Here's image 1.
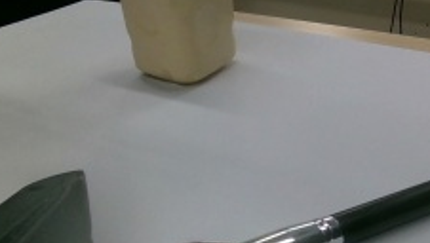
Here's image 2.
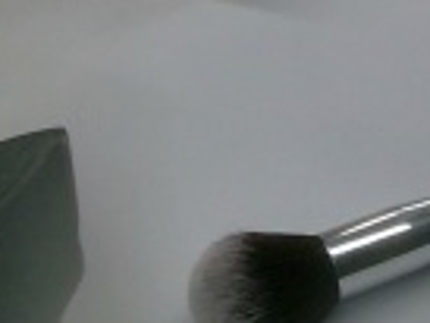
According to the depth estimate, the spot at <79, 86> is thirty-one centimetres from the camera.
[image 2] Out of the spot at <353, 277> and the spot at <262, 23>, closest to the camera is the spot at <353, 277>.
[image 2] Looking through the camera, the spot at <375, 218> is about nineteen centimetres away.
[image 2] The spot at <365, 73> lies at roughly twenty-eight centimetres from the camera.
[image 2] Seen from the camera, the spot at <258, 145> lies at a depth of twenty-six centimetres.
